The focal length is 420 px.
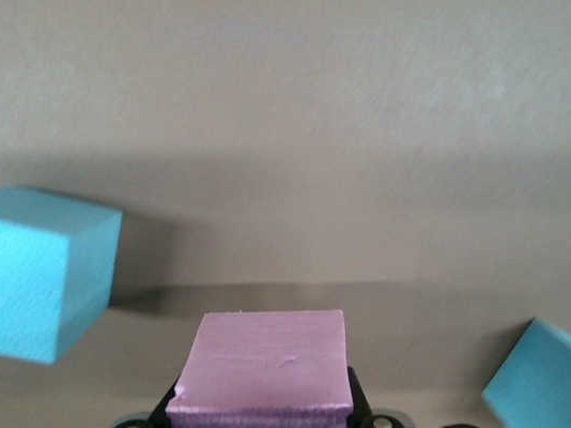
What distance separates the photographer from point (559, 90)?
21.9cm

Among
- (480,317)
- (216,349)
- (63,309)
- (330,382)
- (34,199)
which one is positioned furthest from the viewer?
(480,317)

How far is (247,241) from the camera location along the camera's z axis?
23.2cm

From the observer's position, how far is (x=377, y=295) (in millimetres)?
240

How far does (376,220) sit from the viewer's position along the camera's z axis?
0.231 meters

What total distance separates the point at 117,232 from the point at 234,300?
75 millimetres

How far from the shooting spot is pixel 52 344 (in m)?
0.175

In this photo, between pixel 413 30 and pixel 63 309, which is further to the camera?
pixel 413 30

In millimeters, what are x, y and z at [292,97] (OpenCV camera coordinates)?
(4, -60, 218)

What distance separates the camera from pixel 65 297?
0.175 meters

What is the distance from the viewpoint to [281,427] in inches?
4.50

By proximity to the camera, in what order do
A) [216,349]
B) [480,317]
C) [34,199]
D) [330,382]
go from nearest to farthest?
[330,382] < [216,349] < [34,199] < [480,317]

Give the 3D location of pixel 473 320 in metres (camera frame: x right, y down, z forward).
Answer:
(0.114, 0.065, 0.245)

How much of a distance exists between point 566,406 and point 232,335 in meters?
0.181

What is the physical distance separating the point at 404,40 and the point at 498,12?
0.164ft

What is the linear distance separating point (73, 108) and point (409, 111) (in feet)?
0.574

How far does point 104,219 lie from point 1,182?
68 millimetres

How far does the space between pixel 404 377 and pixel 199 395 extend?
17.0cm

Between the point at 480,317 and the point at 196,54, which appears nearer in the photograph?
the point at 196,54

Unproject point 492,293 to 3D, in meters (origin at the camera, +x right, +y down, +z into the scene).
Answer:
(0.124, 0.048, 0.242)

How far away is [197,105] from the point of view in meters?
0.218

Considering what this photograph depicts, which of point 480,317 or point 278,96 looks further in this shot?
point 480,317

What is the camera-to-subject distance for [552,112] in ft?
0.725
